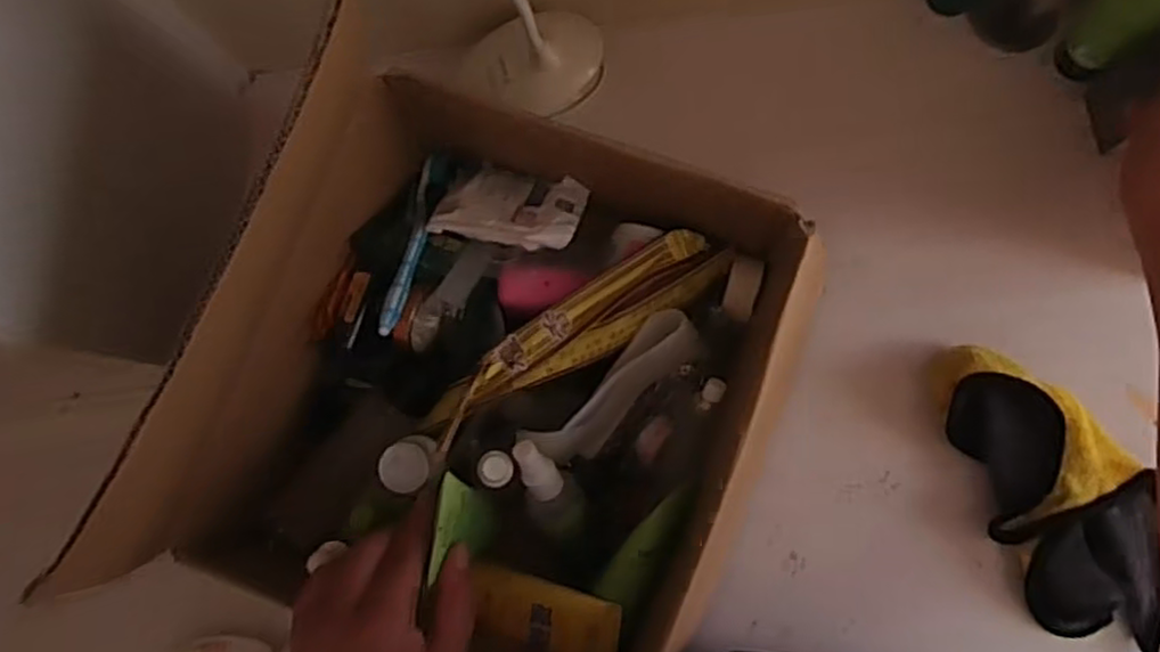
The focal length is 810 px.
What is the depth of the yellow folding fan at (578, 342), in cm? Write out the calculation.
Edges: (427, 432), (711, 246)
Real size ~ 22.2 cm
Size in pixels = sqrt((711 - 427)**2 + (432 - 246)**2) = 339 px
Distance = focal length * real size / size in pixels = 810 * 22.2 / 339 = 53.0 cm
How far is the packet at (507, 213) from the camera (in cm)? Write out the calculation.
Edges: (440, 201), (580, 218)
Real size ~ 9.7 cm
Size in pixels = sqrt((580 - 440)**2 + (218 - 201)**2) = 141 px
Distance = focal length * real size / size in pixels = 810 * 9.7 / 141 = 55.7 cm
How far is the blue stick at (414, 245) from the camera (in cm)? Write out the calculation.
Edges: (440, 155), (383, 337)
Real size ~ 13.1 cm
Size in pixels = sqrt((440 - 383)**2 + (337 - 155)**2) = 191 px
Distance = focal length * real size / size in pixels = 810 * 13.1 / 191 = 55.6 cm
